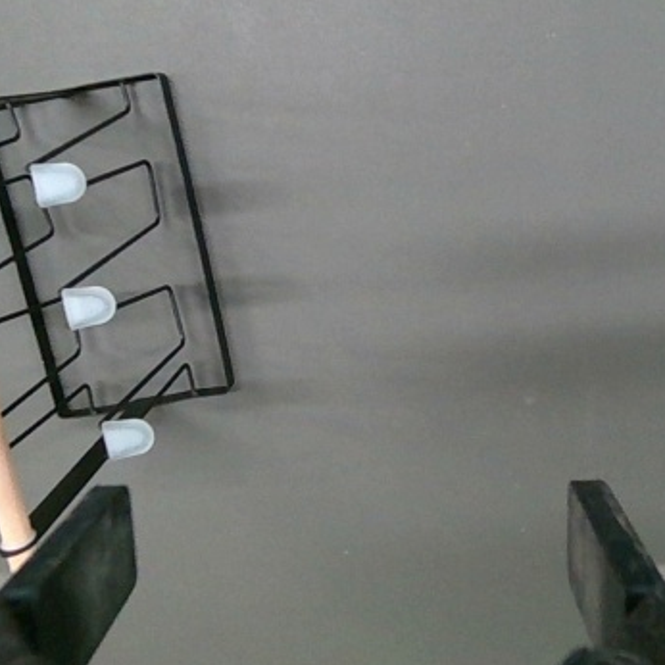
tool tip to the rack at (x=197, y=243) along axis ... 35.0 cm
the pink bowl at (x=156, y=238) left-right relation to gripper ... pink bowl not found
